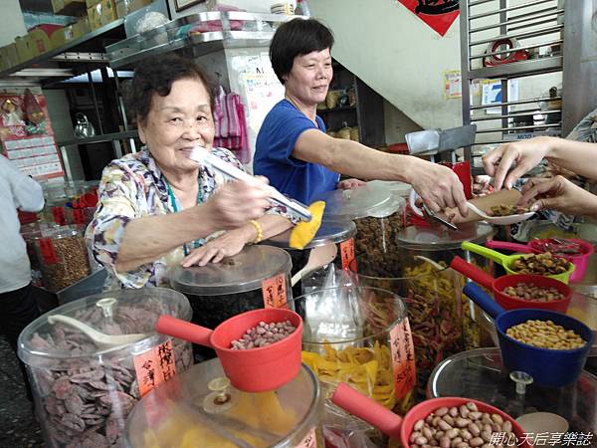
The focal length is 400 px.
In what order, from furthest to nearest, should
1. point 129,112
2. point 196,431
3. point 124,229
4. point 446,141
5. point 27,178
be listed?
point 27,178 > point 446,141 > point 129,112 > point 124,229 > point 196,431

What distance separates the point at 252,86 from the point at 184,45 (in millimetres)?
605

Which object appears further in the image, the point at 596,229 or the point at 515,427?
the point at 596,229

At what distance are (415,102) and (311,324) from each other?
429cm

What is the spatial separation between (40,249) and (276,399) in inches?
112

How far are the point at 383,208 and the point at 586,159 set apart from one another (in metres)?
0.63

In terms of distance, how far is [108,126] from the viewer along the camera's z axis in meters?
4.82

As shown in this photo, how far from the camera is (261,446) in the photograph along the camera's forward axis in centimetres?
51

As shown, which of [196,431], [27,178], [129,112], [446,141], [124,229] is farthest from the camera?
[27,178]

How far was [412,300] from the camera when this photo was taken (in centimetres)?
89

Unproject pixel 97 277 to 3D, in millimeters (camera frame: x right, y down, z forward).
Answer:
(-1442, 381, 2891)

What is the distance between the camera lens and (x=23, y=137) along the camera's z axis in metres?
4.17

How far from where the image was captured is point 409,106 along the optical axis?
4.65m

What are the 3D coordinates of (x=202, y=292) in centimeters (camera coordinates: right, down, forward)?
(-20, 14, 82)

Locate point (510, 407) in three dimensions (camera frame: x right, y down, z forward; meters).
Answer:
(0.32, 0.27, 0.60)

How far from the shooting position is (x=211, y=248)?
99 centimetres

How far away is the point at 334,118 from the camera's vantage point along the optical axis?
5809mm

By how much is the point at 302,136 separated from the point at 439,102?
377 centimetres

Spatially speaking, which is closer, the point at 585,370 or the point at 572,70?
the point at 585,370

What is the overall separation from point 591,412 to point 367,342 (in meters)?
0.34

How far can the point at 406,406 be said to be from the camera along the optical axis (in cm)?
72

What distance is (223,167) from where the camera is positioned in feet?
2.44
